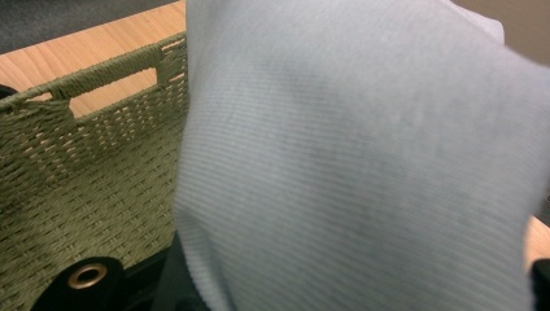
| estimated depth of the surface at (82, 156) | 10.6 inches |
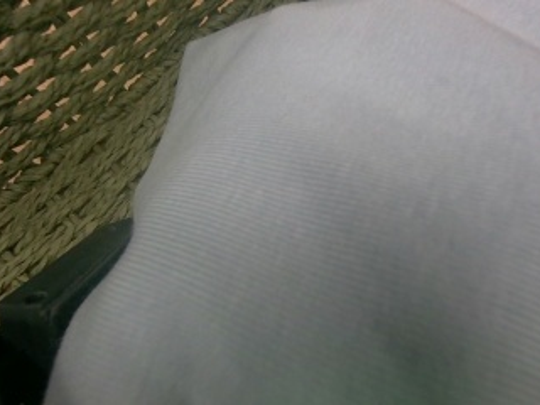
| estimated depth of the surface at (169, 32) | 5.7 inches |
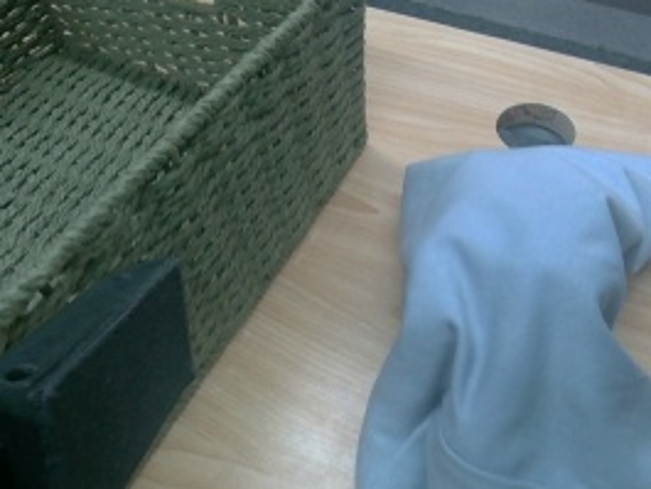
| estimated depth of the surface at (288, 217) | 10.5 inches |
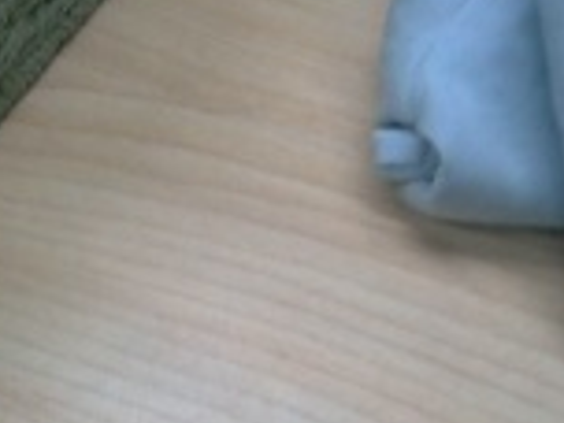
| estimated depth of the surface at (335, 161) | 7.9 inches |
